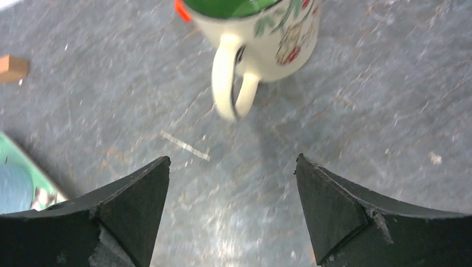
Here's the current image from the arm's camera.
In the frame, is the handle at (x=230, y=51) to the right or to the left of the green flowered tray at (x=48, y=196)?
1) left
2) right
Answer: 2
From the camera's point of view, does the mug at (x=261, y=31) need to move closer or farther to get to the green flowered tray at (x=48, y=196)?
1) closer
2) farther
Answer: 2
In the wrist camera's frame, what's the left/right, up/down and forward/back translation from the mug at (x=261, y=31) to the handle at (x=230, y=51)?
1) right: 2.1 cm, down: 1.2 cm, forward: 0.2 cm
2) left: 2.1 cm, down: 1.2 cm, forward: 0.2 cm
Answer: 2
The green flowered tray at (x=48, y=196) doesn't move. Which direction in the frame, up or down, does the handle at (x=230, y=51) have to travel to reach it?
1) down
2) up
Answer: 1
